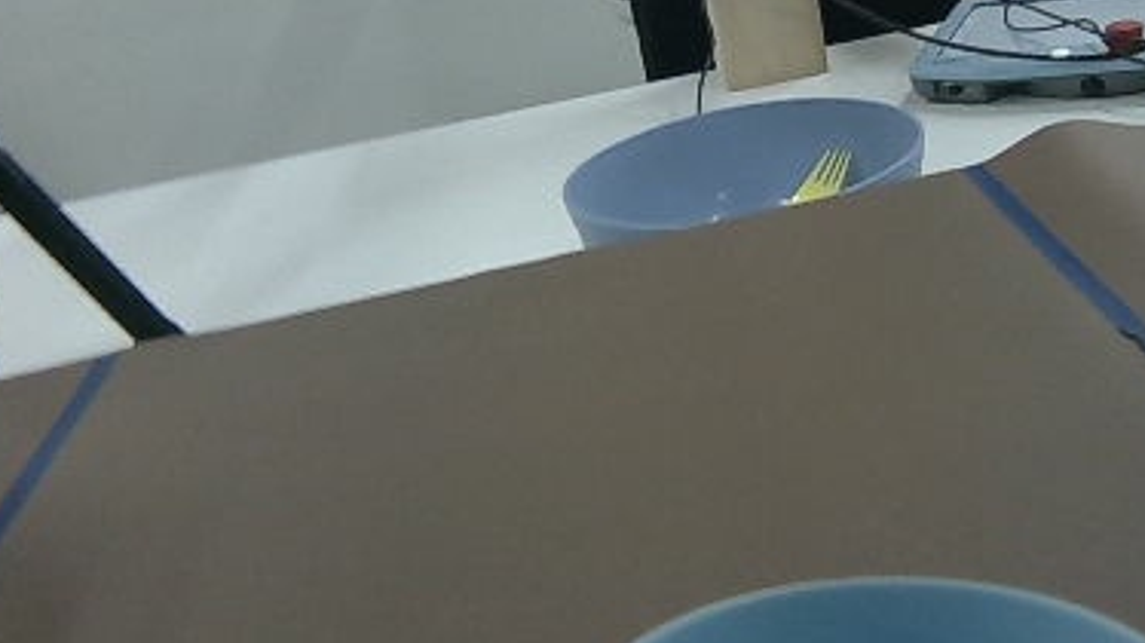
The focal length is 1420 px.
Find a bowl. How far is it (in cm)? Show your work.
Position in the image: (730, 160)
Edge pixels: (564, 201), (916, 119)
Size in the image = √((916 − 564)² + (201 − 119)²) = 361 px
Physical size ≈ 19.6 cm
Depth = focal length × physical size / size in the image = 1420 × 19.6 / 361 = 77.1 cm
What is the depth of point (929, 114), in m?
1.08
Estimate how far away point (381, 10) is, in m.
2.41
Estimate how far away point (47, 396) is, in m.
0.60
